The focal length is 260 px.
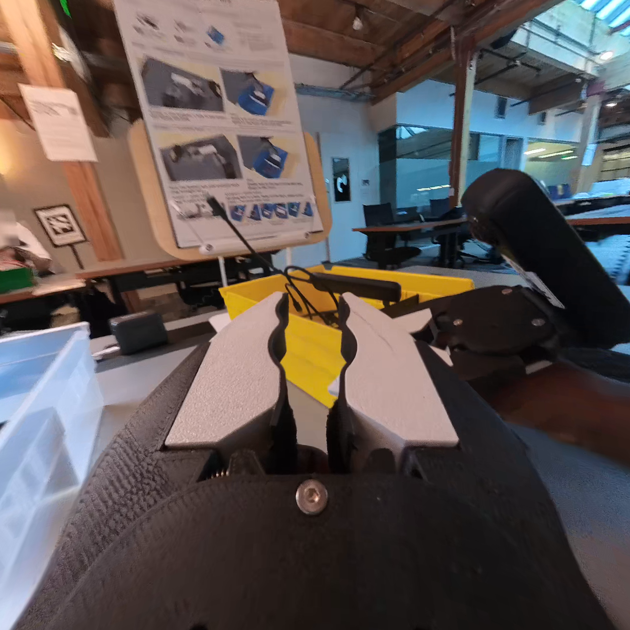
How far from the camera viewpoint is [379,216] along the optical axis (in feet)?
10.604

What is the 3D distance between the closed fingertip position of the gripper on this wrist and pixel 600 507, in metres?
0.222

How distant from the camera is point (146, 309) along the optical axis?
3473mm

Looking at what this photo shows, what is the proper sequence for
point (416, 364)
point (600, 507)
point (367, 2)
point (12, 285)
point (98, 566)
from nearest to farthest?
1. point (98, 566)
2. point (416, 364)
3. point (600, 507)
4. point (12, 285)
5. point (367, 2)

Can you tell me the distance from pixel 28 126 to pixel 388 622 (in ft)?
23.847

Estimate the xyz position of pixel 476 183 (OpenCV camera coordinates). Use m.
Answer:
(0.086, -0.070, 0.141)

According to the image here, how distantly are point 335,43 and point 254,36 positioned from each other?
16.451 ft

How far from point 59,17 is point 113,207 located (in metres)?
2.479

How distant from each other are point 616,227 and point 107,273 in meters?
2.595

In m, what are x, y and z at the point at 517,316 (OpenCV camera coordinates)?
(0.123, 0.001, 0.161)

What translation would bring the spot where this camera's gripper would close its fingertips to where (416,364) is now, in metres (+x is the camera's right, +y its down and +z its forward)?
(0.033, 0.025, -0.060)

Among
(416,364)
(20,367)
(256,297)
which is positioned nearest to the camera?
(416,364)

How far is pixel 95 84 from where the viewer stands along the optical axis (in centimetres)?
430.6

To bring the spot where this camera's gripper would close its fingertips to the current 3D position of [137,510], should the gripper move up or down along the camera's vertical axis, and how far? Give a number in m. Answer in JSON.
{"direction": "down", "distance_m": 0.047}

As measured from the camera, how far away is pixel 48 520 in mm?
169

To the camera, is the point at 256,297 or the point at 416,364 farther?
the point at 256,297

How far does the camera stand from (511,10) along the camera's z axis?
125.59 inches

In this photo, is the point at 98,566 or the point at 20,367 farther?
the point at 20,367

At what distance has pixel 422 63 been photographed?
4212 millimetres

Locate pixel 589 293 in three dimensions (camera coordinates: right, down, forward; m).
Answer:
(0.141, -0.011, 0.136)

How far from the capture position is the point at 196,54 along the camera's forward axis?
0.458 metres

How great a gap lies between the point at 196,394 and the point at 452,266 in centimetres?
381.7

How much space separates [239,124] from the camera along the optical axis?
48.8cm

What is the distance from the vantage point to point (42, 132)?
182.6cm

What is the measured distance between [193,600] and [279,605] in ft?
0.041

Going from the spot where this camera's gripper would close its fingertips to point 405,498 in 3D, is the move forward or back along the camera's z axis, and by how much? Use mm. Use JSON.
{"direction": "back", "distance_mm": 95}
